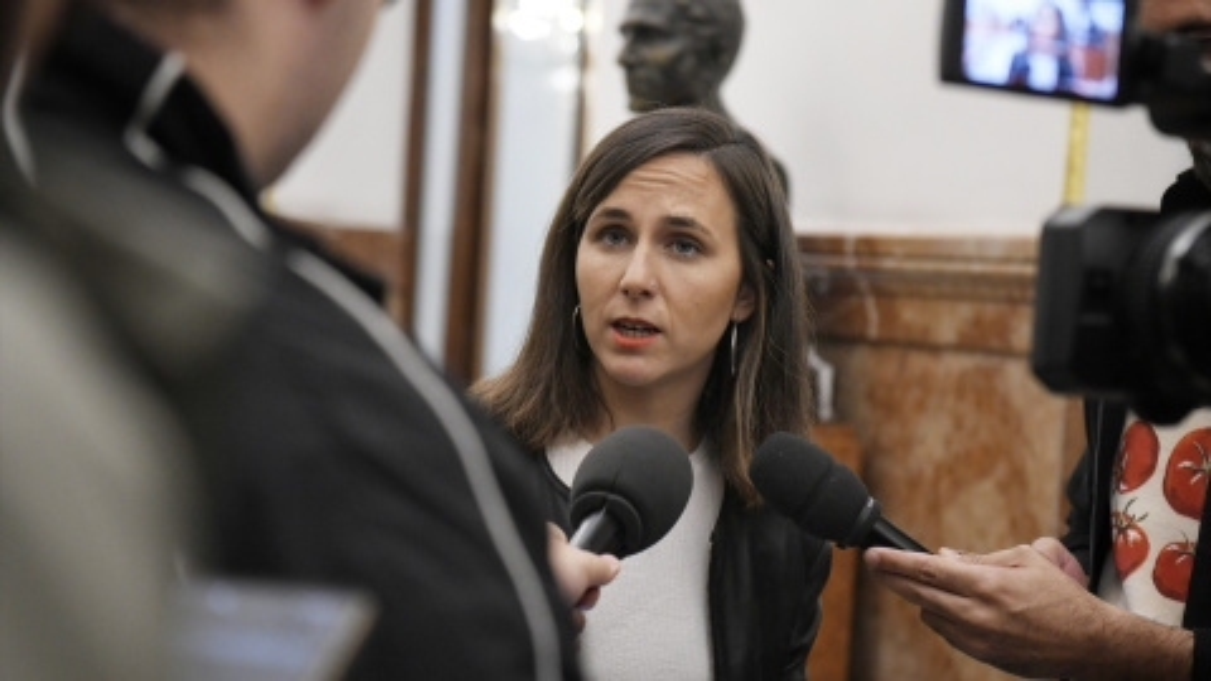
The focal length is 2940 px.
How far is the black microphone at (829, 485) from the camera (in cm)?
211.4
